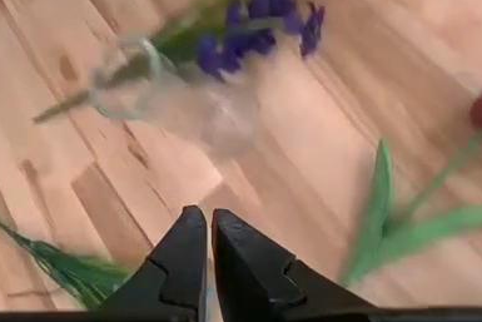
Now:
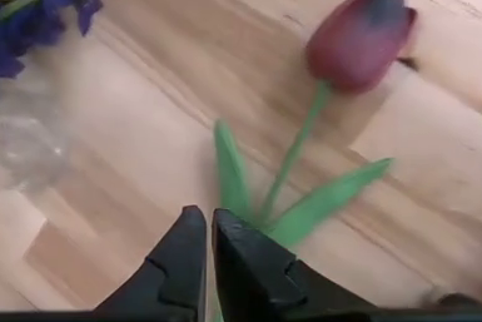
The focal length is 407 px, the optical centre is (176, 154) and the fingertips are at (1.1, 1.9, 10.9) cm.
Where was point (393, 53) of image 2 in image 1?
out of view
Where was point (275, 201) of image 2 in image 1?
[414, 212]
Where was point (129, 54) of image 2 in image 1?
[321, 74]
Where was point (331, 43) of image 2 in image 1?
out of view
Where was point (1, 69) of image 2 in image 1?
[225, 64]
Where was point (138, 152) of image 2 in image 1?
[310, 149]
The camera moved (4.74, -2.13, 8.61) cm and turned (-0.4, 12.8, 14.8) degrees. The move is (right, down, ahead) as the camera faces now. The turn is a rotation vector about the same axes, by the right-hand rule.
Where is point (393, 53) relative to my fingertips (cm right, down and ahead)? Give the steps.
Match in image 1: out of view, so can't triangulate
Estimated depth: about 16.9 cm
Right of the camera = (x - centre x) * depth / focal length = (393 - 176) * 16.9 / 407 = 9.0 cm
Down from the camera = (y - centre y) * depth / focal length = (53 - 154) * 16.9 / 407 = -4.2 cm
Offset = (right, down, depth) - fingertips = (9.0, -4.2, 16.9) - (1.1, 1.9, 10.9) = (7.9, -6.1, 6.0) cm
Between the fingers? no
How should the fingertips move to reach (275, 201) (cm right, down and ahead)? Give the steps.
Match in image 1: (414, 212)
Lens distortion: small
Without the rotation = (414, 212) rotated by (0.4, -12.8, -14.8) degrees = (311, 158)
Disparity in y = 158 - 201 = -43 px
Pixels from centre = 158 - 154 = 4 px
Depth = (focal length * move down - pixels from centre * move ahead) / disparity = (407 * (-2.13) - 4 * 8.61) / (-43) = (-866.91 - 34.44) / (-43) = -901.35 / (-43) = 21.0 cm
Right of the camera = (x - centre x) * depth / focal length = (275 - 176) * 21.0 / 407 = 5.1 cm
Down from the camera = (y - centre y) * depth / focal length = (201 - 154) * 21.0 / 407 = 2.4 cm
Offset = (right, down, depth) - fingertips = (5.1, 2.4, 21.0) - (1.1, 1.9, 10.9) = (4.0, 0.5, 10.1) cm
Between the fingers? no
